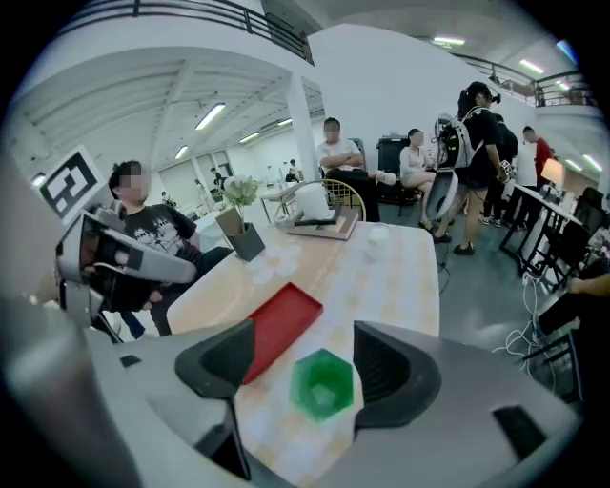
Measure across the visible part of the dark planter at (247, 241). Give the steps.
True size ≈ 8.8 cm
Opposite edges: (235, 249), (259, 235)
Apparent size = sqrt((259 - 235)^2 + (249 - 235)^2) = 28 px
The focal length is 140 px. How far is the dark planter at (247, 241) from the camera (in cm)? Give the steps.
Depth = focal length * true size / apparent size = 140 * 8.8 / 28 = 44.0 cm
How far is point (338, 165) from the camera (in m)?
1.461
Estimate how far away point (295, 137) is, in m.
2.053
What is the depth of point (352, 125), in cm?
212.5
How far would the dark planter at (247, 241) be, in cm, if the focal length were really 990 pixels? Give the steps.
Depth = focal length * true size / apparent size = 990 * 8.8 / 28 = 311.1 cm
